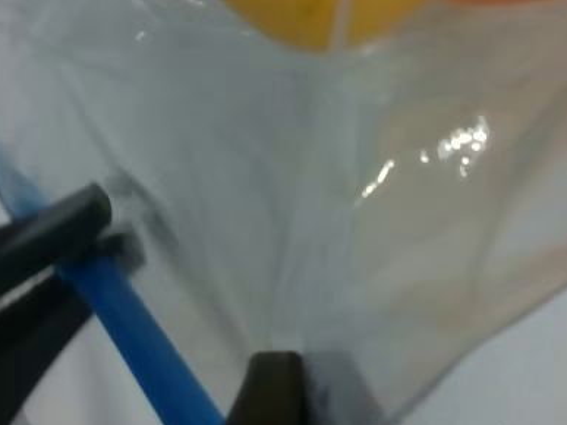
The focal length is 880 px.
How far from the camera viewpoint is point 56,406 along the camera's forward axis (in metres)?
0.637

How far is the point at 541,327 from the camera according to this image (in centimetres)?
20.9

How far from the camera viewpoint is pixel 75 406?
23.38 inches

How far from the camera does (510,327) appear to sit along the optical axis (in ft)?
0.716

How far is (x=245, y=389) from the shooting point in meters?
0.105

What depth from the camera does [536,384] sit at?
21.3 centimetres

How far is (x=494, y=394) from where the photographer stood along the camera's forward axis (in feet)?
0.742

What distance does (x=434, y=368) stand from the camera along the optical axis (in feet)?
0.793
